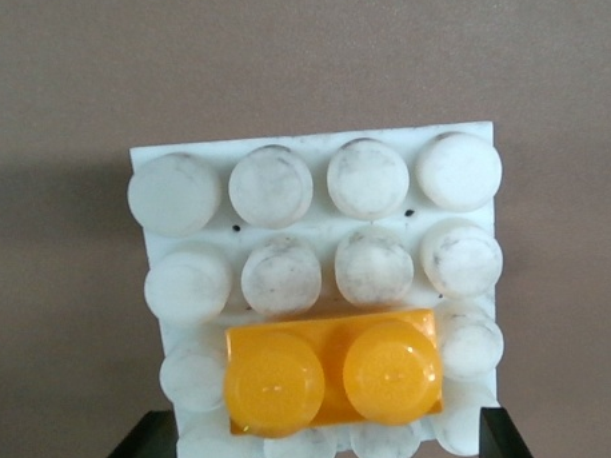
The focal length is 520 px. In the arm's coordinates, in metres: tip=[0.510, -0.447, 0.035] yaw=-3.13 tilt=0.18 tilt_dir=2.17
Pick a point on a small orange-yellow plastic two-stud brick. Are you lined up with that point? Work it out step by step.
Small orange-yellow plastic two-stud brick: pixel (300, 374)
Going straight down, the gripper lands at: (326, 355)
Error right in the picture ≈ -0.008 m
Error up in the picture ≈ 0.030 m, after correcting for the viewing angle (in raw pixels, the point is below the landing spot)
Picture right, in the arm's axes = (cos(yaw), sin(yaw)) = (cos(-3.13), sin(-3.13)) = (-1.000, -0.012)
Picture up, in the arm's axes = (-sin(yaw), cos(yaw)) = (0.012, -1.000)
Move = error right · picture right + error up · picture up = -0.008 · (-1.000, -0.012) + 0.030 · (0.012, -1.000) = (0.008, -0.030) m
New position = tip + move = (0.510, -0.447) + (0.008, -0.030) = (0.518, -0.477) m
Length of the move = √(0.008² + (-0.030)²) = 0.031 m
Lined up (within 0.02 m)? 0.031 ≥ 0.02, so no
